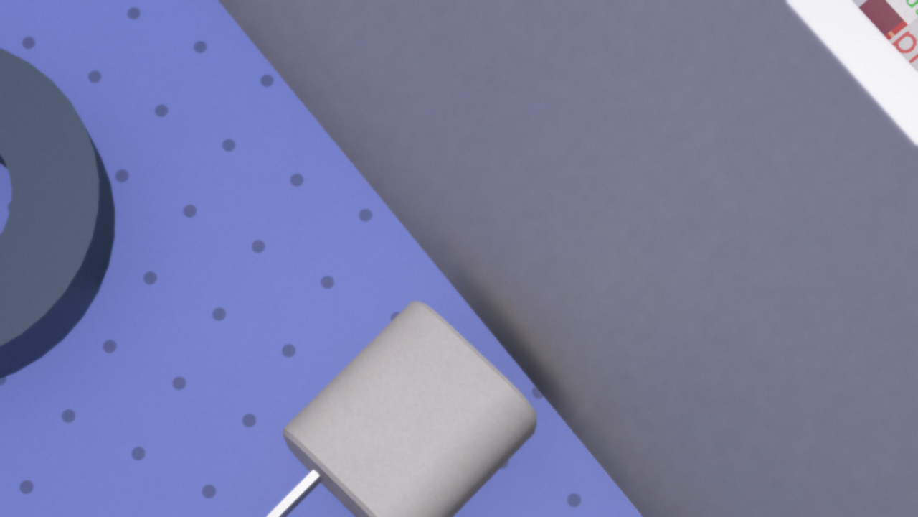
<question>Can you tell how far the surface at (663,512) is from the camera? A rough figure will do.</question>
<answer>36 centimeters</answer>
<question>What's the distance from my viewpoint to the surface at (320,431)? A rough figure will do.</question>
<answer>35 centimeters</answer>
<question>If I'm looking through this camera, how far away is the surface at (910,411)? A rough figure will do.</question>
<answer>21 centimeters</answer>
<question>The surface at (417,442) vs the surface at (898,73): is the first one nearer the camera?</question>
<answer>Nope</answer>
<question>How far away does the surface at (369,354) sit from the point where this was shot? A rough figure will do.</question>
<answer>36 centimeters</answer>
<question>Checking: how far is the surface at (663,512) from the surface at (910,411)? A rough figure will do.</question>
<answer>15 centimeters</answer>
